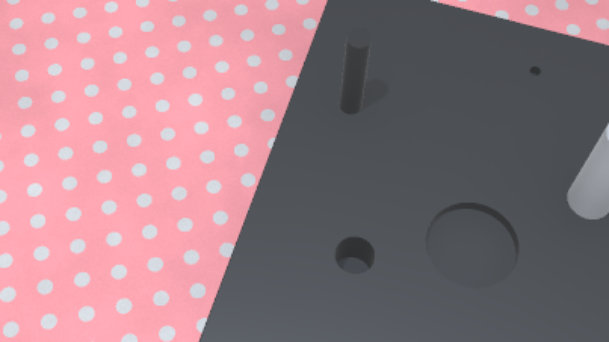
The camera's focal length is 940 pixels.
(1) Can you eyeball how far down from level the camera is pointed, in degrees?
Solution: 62
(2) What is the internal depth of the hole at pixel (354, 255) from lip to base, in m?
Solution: 0.019
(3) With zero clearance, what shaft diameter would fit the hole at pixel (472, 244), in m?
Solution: 0.033
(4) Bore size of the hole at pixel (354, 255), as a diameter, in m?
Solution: 0.014
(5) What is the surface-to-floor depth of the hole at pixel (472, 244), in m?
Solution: 0.005
